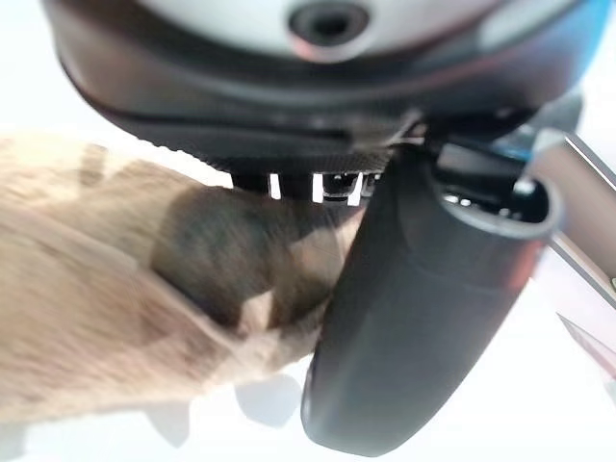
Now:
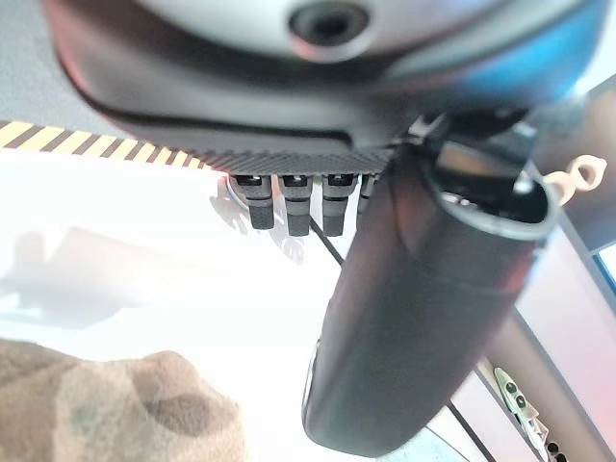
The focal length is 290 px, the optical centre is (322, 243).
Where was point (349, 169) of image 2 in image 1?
on the gripper
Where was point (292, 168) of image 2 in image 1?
on the gripper
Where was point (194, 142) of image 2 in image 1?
on the gripper
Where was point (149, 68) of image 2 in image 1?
on the gripper
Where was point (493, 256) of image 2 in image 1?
on the gripper
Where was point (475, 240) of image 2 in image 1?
on the gripper
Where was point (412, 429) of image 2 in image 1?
on the gripper
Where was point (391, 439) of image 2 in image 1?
on the gripper
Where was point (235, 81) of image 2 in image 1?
on the gripper
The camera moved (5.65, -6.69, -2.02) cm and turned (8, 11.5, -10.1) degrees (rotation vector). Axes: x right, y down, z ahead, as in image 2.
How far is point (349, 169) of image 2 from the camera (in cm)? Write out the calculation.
Same point in image 1: it moves with the camera, so can't triangulate
Estimated depth: about 7.6 cm
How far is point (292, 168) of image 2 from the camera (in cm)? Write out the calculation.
Same point in image 1: it moves with the camera, so can't triangulate
Estimated depth: about 7.5 cm
